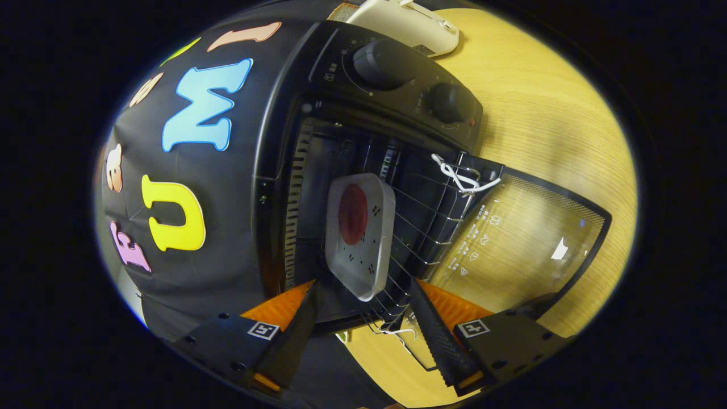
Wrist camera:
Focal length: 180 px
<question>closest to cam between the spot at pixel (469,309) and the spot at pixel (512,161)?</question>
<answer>spot at pixel (469,309)</answer>
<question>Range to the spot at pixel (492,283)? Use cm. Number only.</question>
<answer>12.9</answer>
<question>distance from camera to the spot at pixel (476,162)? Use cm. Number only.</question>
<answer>12.3</answer>
